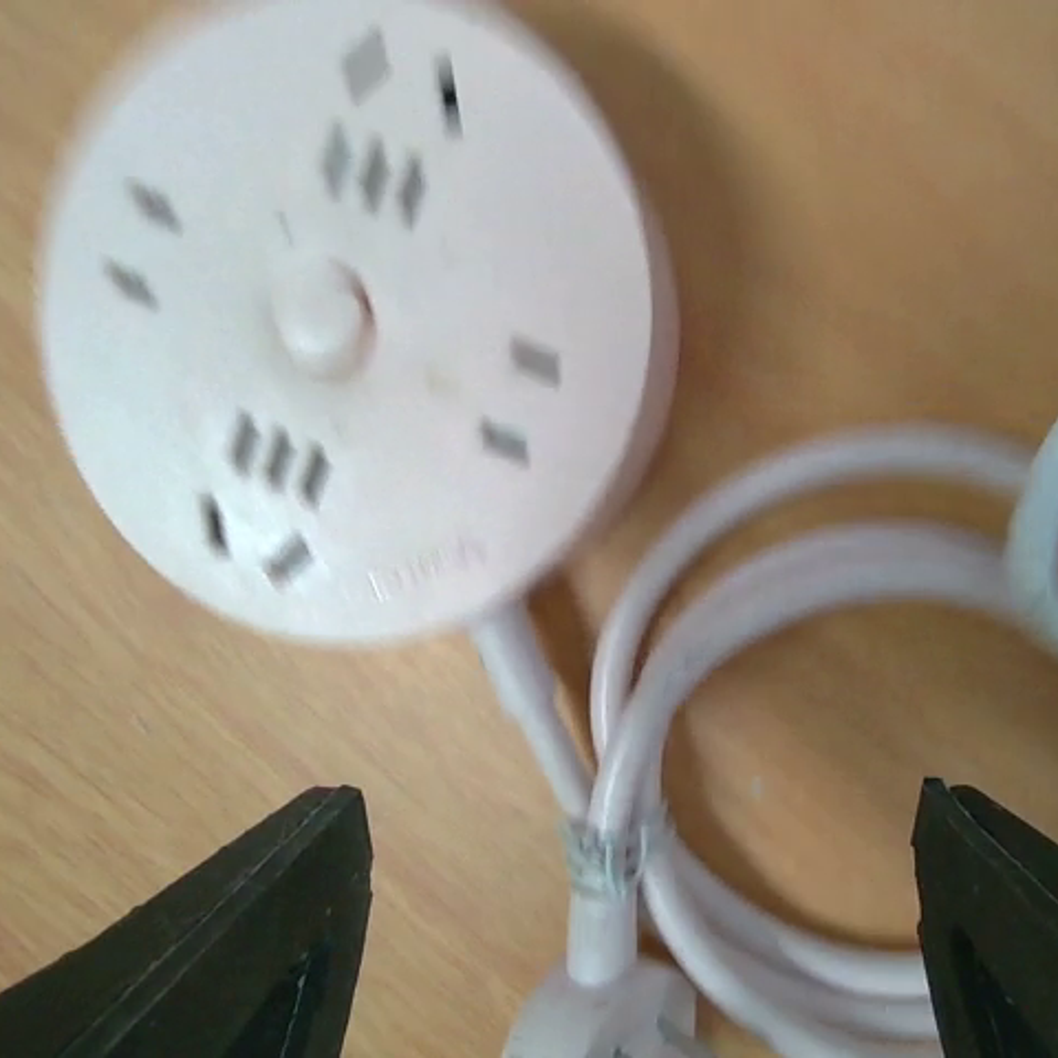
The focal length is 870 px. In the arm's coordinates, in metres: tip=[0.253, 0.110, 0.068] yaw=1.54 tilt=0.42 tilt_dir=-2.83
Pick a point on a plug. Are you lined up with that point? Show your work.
Plug: at (638, 1015)
Where the gripper would land: (684, 712)
Gap right in the picture ~ -0.006 m
Gap up in the picture ~ -0.049 m
Picture right, in the arm's axes = (cos(yaw), sin(yaw)) = (cos(1.54), sin(1.54)) = (0.031, 1.000)
Picture up, in the arm's axes = (-sin(yaw), cos(yaw)) = (-1.000, 0.031)
Move = gap right * picture right + gap up * picture up = -0.006 * (0.031, 1.000) + (-0.049) * (-1.000, 0.031) = (0.049, -0.008) m
New position = tip + move = (0.253, 0.110) + (0.049, -0.008) = (0.302, 0.102) m
Distance to move = sqrt(0.049**2 + (-0.008)**2) = 0.050 m
Lined up (within 0.02 m)? 0.050 >= 0.02, so no
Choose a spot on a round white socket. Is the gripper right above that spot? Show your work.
Round white socket: at (360, 307)
Where the gripper would land: (684, 712)
Gap right in the picture ~ -0.047 m
Gap up in the picture ~ 0.064 m
Picture right, in the arm's axes = (cos(yaw), sin(yaw)) = (cos(1.54), sin(1.54)) = (0.031, 1.000)
Picture up, in the arm's axes = (-sin(yaw), cos(yaw)) = (-1.000, 0.031)
Move = gap right * picture right + gap up * picture up = -0.047 * (0.031, 1.000) + 0.064 * (-1.000, 0.031) = (-0.065, -0.045) m
New position = tip + move = (0.253, 0.110) + (-0.065, -0.045) = (0.188, 0.065) m
Distance to move = sqrt((-0.065)**2 + (-0.045)**2) = 0.079 m
Lined up (within 0.02 m)? 0.079 >= 0.02, so no
